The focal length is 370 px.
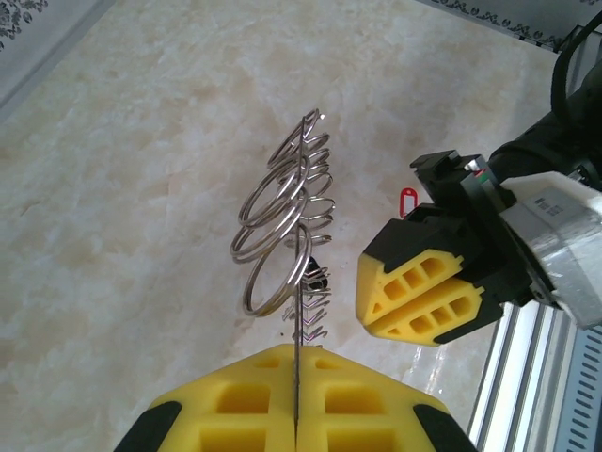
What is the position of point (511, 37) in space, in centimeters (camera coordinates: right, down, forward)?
(36.1, -32.0, 61.0)

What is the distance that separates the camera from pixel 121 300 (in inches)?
17.05

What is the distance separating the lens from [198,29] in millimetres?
584

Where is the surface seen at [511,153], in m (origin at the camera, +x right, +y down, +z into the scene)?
(0.127, -0.045, 0.215)

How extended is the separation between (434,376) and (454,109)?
14.94 inches

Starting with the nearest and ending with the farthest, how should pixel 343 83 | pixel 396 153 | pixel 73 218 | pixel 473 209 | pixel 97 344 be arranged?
pixel 473 209 < pixel 97 344 < pixel 73 218 < pixel 396 153 < pixel 343 83

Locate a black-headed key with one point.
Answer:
(319,279)

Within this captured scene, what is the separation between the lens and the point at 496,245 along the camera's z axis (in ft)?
0.61

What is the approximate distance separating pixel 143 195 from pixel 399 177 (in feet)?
1.12

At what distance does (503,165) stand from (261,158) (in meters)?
0.34

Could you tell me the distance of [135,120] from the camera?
52.0cm

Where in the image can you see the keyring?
(296,212)

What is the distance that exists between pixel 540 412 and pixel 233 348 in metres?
0.35

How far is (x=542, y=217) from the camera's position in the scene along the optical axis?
143 millimetres

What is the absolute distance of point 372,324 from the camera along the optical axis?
209mm

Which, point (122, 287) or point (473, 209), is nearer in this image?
point (473, 209)

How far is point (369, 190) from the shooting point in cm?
49.8

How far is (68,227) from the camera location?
461 mm

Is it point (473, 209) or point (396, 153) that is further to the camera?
point (396, 153)
